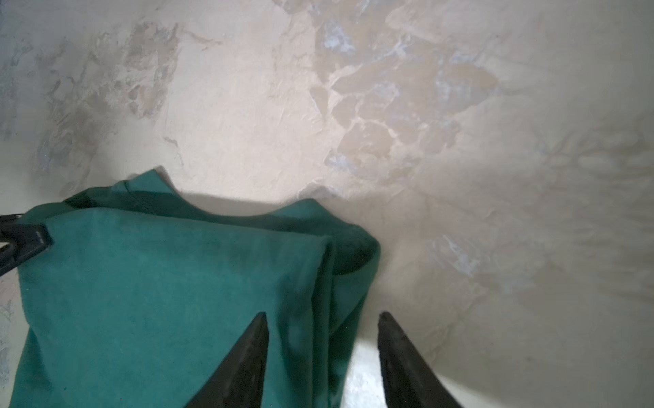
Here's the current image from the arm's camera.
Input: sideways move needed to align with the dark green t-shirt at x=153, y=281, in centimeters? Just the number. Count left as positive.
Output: 9.9
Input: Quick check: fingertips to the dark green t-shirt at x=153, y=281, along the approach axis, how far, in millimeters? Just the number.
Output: 41
